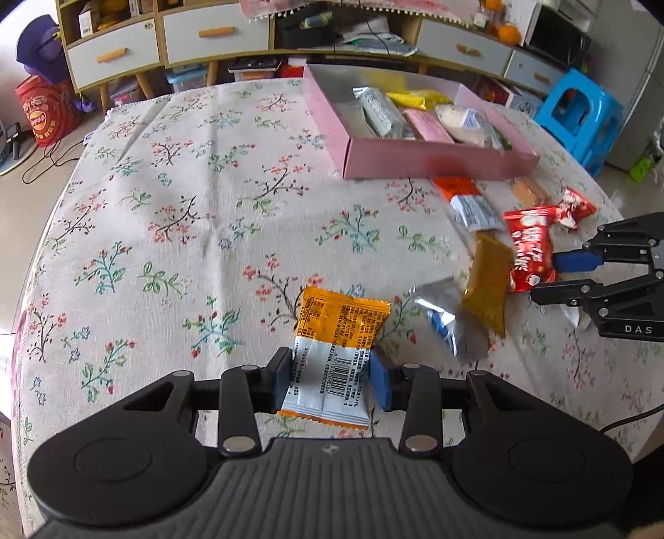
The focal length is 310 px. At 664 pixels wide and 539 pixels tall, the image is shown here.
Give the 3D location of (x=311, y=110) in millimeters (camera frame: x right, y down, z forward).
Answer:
(-21, -203, 327)

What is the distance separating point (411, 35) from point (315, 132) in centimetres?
102.9

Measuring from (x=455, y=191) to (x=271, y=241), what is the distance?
17.8 centimetres

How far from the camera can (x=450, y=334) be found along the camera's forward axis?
0.592ft

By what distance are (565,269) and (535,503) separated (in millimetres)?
243

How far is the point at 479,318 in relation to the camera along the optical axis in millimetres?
187

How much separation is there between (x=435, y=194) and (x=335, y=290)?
0.145m

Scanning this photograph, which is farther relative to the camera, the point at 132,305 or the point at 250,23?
the point at 250,23

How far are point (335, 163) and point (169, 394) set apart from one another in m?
0.246

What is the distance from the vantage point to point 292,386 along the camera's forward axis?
0.147 metres

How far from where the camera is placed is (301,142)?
29.3cm

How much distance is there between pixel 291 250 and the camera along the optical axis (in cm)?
22.0

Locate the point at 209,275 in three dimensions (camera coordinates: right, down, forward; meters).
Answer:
(-0.082, -0.005, 0.201)

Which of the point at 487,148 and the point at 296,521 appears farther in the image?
the point at 487,148

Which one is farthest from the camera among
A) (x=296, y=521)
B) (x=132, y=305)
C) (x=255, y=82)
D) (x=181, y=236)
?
(x=255, y=82)

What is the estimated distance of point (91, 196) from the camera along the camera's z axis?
23.2 cm

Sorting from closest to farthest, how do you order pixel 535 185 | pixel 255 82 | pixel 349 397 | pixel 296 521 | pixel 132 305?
pixel 296 521
pixel 349 397
pixel 132 305
pixel 535 185
pixel 255 82

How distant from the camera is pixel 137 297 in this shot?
186 millimetres

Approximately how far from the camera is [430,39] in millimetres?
863

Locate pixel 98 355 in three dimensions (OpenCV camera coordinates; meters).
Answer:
(-0.154, 0.049, 0.160)

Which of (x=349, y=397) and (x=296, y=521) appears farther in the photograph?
(x=349, y=397)

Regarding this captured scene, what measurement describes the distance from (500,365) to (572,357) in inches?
3.45

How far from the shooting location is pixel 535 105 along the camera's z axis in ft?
3.616
